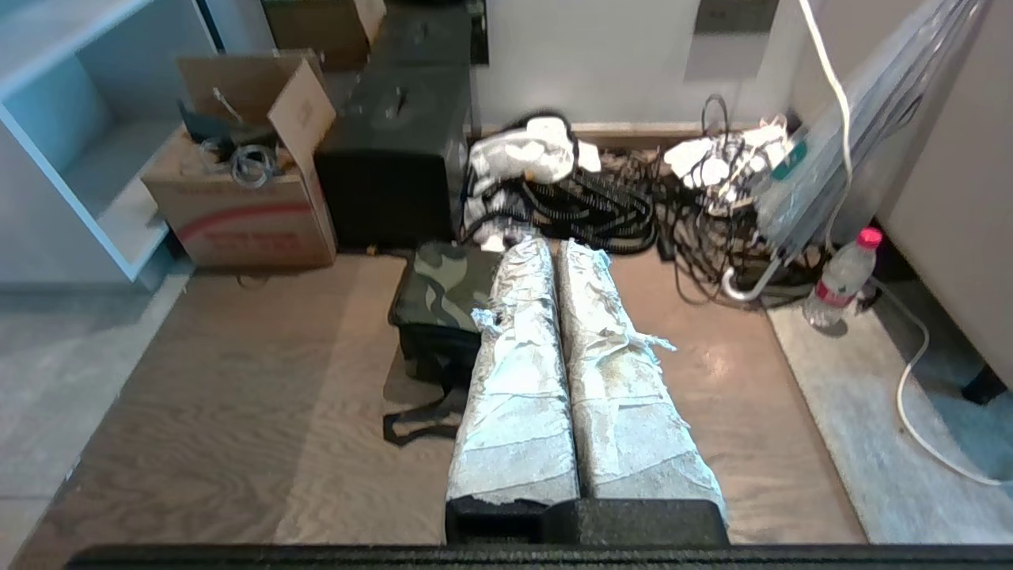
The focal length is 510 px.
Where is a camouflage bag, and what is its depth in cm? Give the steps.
Location: (445, 287)
Edge pixels: (406, 444), (454, 245)
Size in the image = sqrt((454 - 406)^2 + (444 - 245)^2) = 205 px
True size: about 33.2 cm
Depth = focal length * true size / size in the image = 510 * 33.2 / 205 = 82.6 cm
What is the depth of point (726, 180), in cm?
115.7
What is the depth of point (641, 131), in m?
1.340
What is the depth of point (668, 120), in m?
1.331
